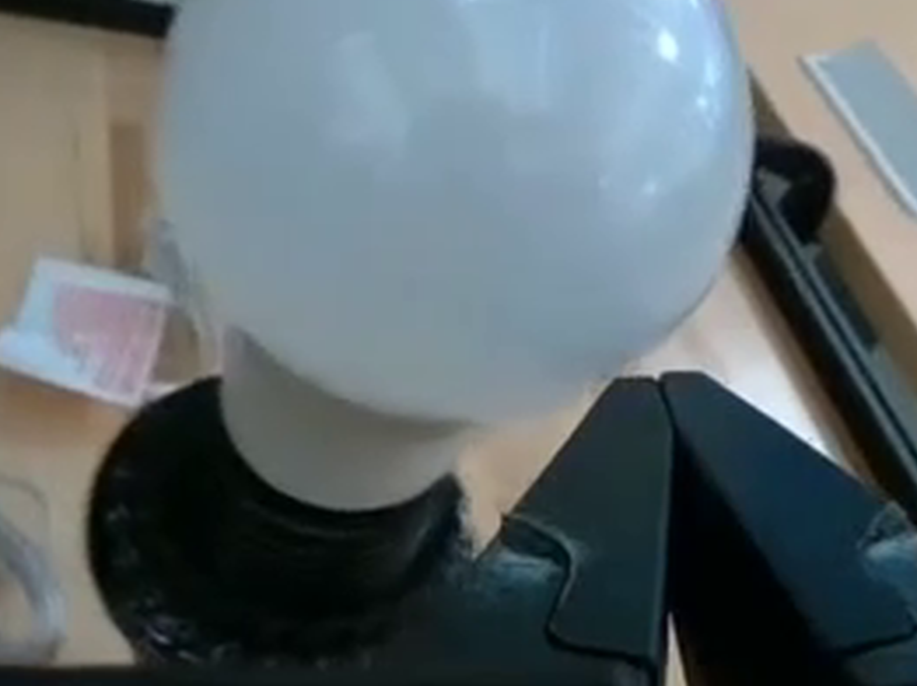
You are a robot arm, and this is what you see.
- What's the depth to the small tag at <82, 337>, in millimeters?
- 406 millimeters
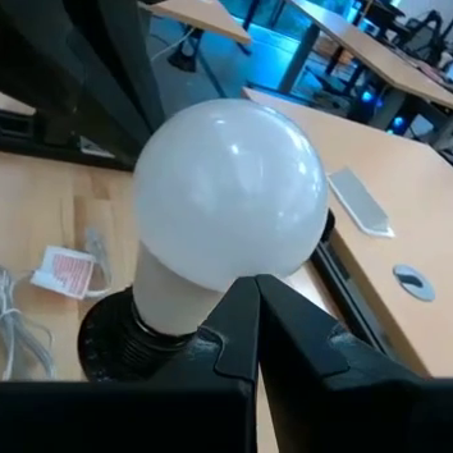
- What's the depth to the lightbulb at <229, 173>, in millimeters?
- 107 millimeters
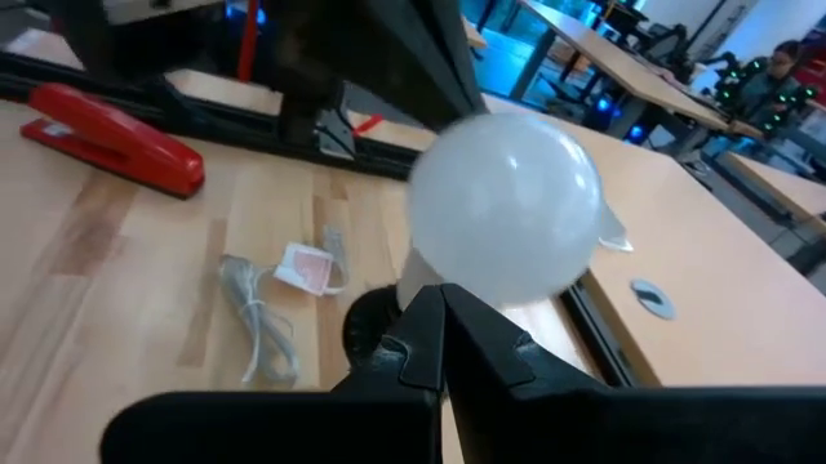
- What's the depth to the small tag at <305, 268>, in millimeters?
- 433 millimeters
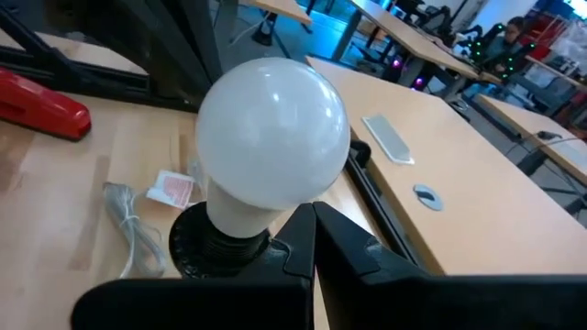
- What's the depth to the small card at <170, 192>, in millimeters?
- 404 millimeters
